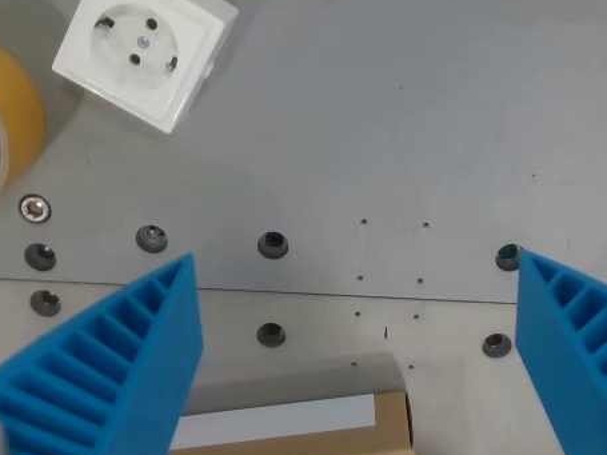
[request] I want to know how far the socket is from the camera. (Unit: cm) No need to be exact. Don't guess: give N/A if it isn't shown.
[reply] 40 cm.
